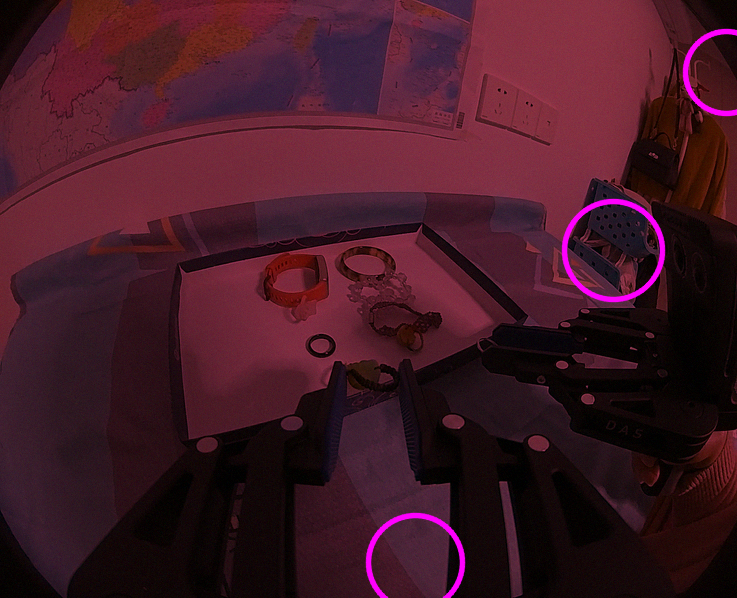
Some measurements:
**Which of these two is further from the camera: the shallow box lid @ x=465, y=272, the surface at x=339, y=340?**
The shallow box lid @ x=465, y=272

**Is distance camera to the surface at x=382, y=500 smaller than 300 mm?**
Yes

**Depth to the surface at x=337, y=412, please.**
95 mm

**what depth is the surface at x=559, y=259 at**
423 mm

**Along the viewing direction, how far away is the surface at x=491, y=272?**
346 mm

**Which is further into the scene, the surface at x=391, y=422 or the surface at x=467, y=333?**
The surface at x=467, y=333

